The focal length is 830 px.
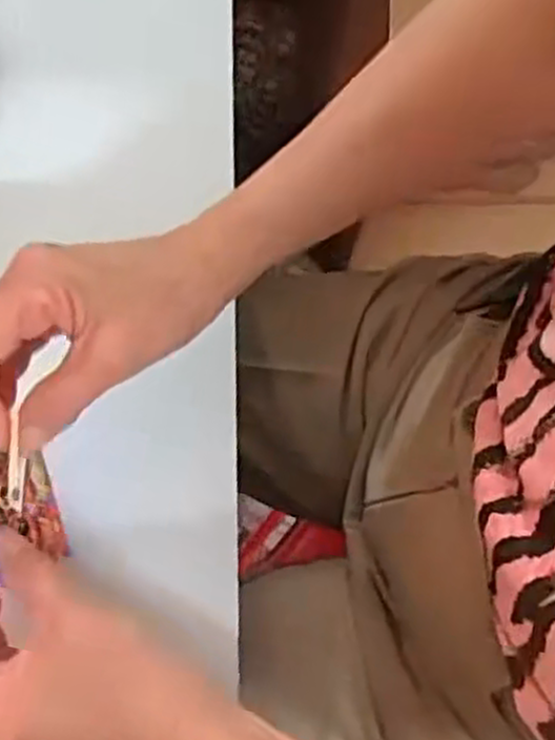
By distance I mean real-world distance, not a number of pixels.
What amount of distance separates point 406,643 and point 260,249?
0.249 metres

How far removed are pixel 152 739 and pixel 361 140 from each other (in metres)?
0.262

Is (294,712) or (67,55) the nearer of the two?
(294,712)

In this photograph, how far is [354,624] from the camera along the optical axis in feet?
1.733

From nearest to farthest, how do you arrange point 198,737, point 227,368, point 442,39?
point 198,737, point 442,39, point 227,368

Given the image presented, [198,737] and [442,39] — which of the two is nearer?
[198,737]

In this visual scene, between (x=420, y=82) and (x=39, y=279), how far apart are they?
0.176 meters

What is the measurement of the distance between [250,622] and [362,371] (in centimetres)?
18.4

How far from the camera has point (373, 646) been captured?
0.523 meters

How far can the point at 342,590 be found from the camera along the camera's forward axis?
0.538 meters

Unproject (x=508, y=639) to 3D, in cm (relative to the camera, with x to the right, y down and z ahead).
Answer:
(9.7, 11.4, 35.1)

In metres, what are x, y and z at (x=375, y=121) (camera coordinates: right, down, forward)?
(0.040, -0.103, 0.365)

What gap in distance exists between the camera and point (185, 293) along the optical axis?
1.141 feet

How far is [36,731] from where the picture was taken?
314 mm

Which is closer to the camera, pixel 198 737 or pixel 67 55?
pixel 198 737

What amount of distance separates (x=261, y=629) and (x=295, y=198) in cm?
29.5

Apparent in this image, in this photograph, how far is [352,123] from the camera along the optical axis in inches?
14.39

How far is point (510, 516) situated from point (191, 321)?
157 mm

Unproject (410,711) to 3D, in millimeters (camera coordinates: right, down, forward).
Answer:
(81, 210, 502)

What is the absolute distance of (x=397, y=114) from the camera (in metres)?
0.365

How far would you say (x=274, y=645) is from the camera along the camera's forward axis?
0.525 m

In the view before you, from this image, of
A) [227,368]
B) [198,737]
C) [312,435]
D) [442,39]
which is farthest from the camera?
[312,435]

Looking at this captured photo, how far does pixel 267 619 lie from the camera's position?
0.537 m
